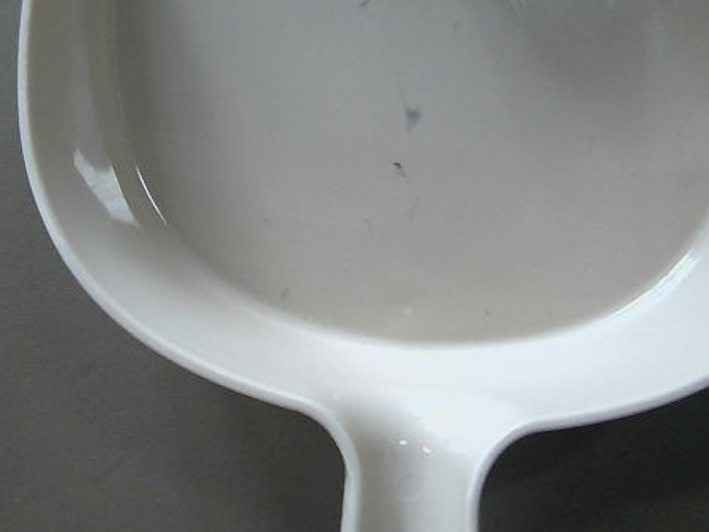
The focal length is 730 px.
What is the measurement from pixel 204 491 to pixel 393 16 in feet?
0.526

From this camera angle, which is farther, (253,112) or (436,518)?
(253,112)

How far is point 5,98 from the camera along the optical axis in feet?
0.762

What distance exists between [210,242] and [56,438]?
77 mm

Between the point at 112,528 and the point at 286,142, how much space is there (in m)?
0.130

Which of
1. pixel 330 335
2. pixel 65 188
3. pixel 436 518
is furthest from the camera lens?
pixel 330 335

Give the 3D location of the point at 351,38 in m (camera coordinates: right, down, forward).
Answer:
(-0.001, -0.072, 0.232)

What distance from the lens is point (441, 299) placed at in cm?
22.8

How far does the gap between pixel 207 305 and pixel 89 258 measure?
3.9 cm

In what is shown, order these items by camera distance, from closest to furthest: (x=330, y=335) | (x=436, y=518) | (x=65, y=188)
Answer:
(x=436, y=518) < (x=65, y=188) < (x=330, y=335)

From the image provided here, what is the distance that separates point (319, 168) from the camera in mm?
229

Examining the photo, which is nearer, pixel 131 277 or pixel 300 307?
pixel 131 277

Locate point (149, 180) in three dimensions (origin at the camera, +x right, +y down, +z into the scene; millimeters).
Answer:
(-64, -27, 228)

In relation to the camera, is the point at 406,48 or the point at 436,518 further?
the point at 406,48

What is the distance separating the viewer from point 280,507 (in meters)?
0.225

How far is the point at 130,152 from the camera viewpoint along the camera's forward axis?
0.746 feet

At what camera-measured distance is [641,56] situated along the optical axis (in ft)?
0.766

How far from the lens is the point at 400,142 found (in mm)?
230

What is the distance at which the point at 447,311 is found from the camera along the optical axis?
22.7 cm

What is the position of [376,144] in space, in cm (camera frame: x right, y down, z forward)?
(0.7, -3.8, 23.0)

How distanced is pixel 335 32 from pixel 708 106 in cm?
12.0

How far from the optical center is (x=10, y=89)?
0.763 ft
